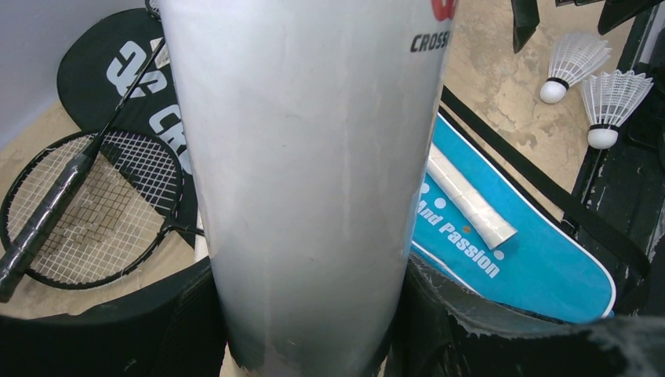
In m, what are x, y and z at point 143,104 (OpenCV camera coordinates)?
(-0.276, -0.125, 0.477)

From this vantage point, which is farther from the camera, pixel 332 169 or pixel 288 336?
pixel 288 336

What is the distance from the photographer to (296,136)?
6.1cm

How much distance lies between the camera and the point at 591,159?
37.5cm

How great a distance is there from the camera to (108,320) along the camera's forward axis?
0.202ft

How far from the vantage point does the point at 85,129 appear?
46.0cm

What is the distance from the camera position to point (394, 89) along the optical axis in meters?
0.06

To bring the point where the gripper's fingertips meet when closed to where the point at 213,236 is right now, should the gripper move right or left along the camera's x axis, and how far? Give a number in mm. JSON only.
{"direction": "left", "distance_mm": 23}

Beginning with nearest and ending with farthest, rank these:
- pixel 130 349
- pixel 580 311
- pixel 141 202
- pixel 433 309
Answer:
pixel 130 349
pixel 433 309
pixel 580 311
pixel 141 202

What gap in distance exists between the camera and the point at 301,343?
88 millimetres

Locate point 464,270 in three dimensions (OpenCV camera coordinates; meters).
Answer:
(0.123, 0.076, 0.325)

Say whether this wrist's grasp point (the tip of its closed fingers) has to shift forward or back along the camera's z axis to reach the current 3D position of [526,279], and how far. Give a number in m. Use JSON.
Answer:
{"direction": "forward", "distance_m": 0.168}

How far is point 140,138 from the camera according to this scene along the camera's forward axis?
427 mm

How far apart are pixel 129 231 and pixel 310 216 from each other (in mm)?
402

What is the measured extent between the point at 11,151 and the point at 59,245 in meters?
0.22

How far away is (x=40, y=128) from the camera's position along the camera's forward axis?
496 mm

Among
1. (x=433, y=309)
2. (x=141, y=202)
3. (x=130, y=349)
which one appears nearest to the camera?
(x=130, y=349)

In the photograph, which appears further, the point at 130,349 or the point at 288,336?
the point at 288,336

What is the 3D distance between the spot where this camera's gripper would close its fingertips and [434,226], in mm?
229

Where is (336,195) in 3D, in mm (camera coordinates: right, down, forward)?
(0, 1, 68)

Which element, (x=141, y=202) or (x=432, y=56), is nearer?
(x=432, y=56)

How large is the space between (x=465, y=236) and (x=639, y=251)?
6.36 inches

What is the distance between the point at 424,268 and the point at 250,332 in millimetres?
57

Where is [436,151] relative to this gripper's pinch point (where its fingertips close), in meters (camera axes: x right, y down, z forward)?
(0.118, -0.069, 0.226)

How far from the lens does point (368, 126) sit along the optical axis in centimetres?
6.3

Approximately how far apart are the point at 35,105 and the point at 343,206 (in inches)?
25.88
